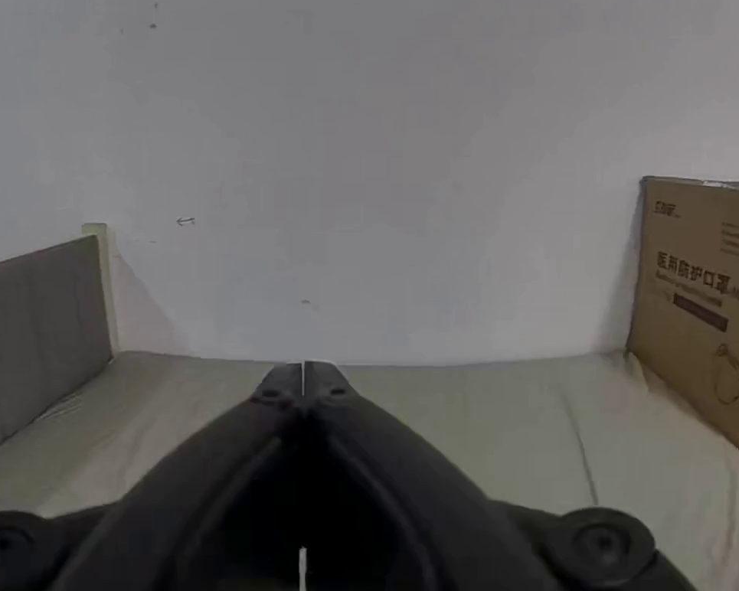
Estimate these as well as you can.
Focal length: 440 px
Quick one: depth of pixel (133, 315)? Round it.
approximately 114 centimetres
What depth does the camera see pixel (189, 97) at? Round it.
approximately 96 centimetres
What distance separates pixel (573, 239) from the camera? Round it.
approximately 110 centimetres
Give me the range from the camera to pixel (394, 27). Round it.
approximately 92 centimetres
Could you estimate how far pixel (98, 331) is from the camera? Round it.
approximately 104 centimetres
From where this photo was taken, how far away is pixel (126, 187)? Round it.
approximately 103 centimetres
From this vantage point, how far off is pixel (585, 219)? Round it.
approximately 108 centimetres
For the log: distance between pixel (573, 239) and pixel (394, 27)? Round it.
approximately 72 centimetres
